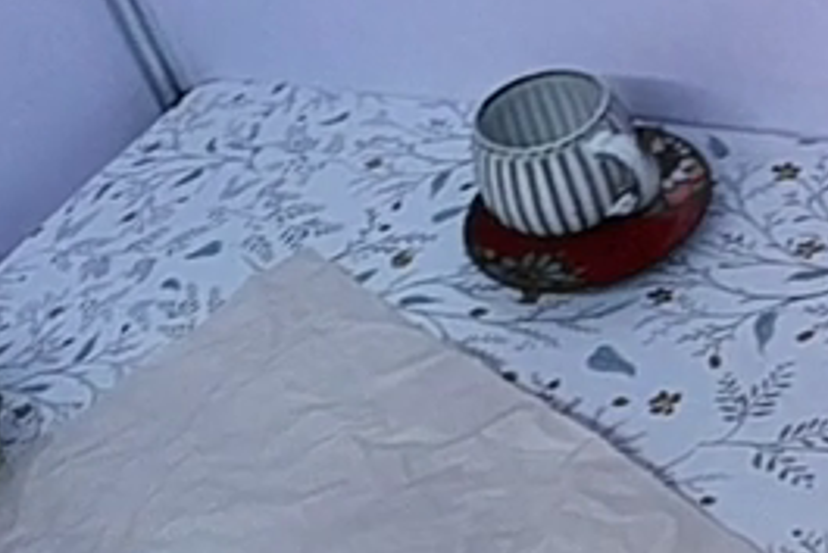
Find the distance between the red saucer seen at (588, 260) and the cream mug seen at (560, 160). Measure in meters.
=> 0.063
Please work out how wide the cream mug seen at (560, 160) is. Measure in meters.
=> 0.098
How far away from the viewer does the red saucer seen at (588, 260) sit? Measure in meters.
=> 0.625
